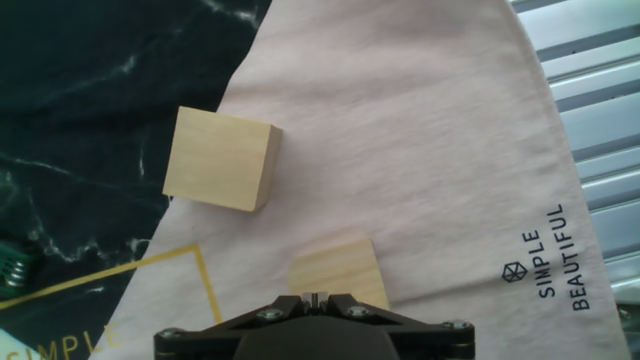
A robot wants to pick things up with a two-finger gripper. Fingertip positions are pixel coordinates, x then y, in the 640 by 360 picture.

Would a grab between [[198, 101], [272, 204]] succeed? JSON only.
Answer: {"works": true}

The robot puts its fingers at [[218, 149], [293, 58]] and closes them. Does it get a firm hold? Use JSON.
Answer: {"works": false, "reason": "finger_hits_object"}

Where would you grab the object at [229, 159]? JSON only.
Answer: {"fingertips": [[208, 213], [239, 102]]}

